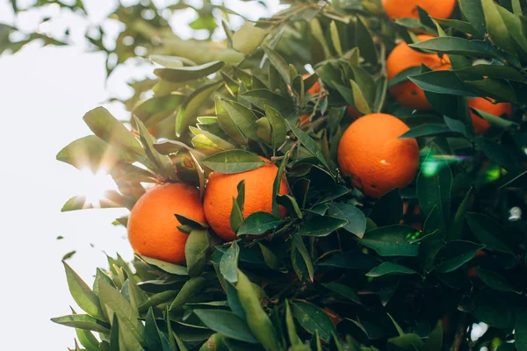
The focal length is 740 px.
Query: I need the width of the orange fruit at (378, 154). A rough figure will do.
Result: 7 centimetres
Query: Looking at this photo, what's the depth of the green leaf at (458, 46)? A rough figure will do.
Result: 65 centimetres
Query: Before I go further, how long is the green leaf at (458, 46)? A rough figure will do.
Result: 8 centimetres
Query: camera to the dark green leaf at (188, 72) distance pls
A rough figure will do.
Result: 74 centimetres
